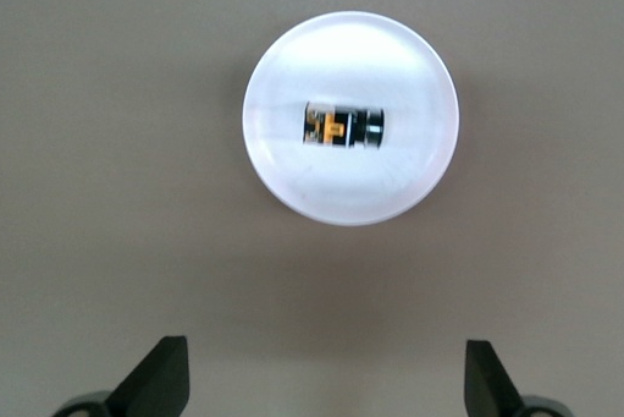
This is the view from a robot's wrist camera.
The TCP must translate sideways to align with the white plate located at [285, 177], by 5.7 cm left.
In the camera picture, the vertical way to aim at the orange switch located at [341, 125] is up.
